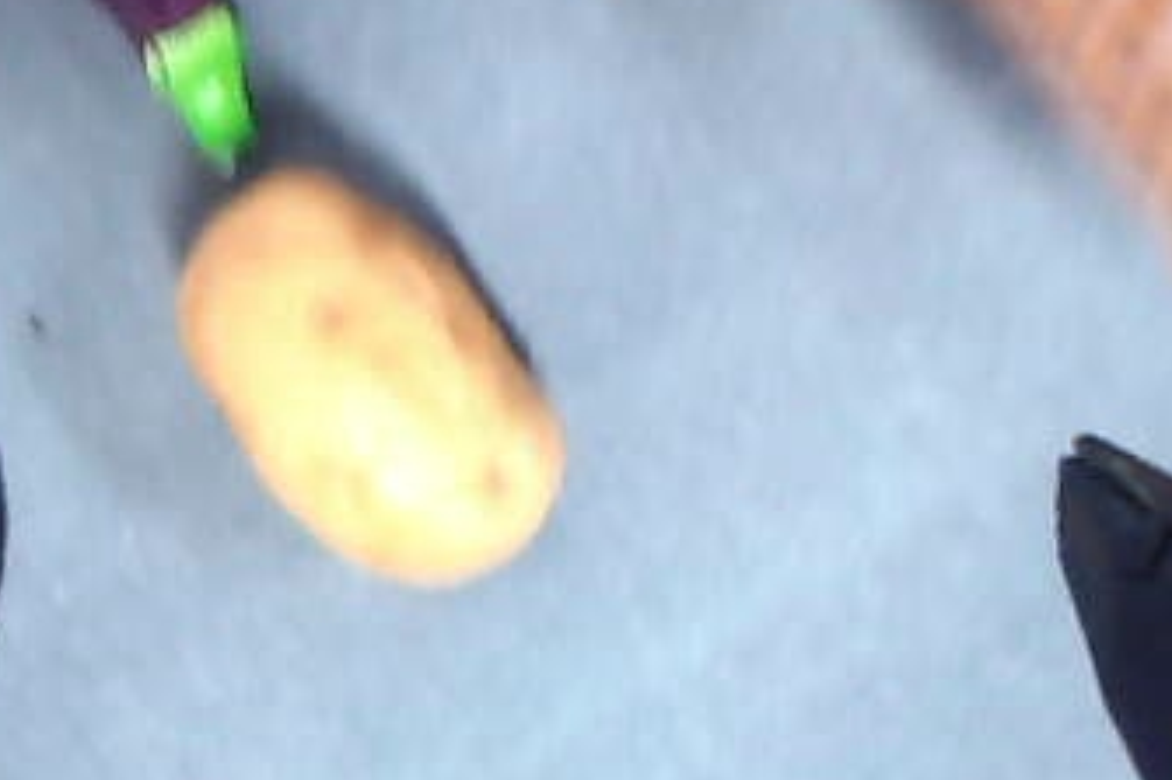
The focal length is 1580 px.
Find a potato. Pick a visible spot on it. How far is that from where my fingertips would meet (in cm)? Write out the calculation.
Where the fingertips would meet: at (536, 497), depth ≈ 13.3 cm
Potato: at (390, 417), depth ≈ 31.4 cm
Ahead = object depth - fingertip depth = 31.4 - 13.3 = 18.1 cm
Right of the fingertips ≈ -2.9 cm
Down from the fingertips ≈ 2.1 cm
Distance = sqrt(ahead^2 + right^2 + down^2) = sqrt(18.1^2 + (-2.9)^2 + 2.1^2) = 18.5 cm
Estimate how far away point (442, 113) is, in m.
0.376
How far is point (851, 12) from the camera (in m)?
0.384
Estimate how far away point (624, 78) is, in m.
0.379
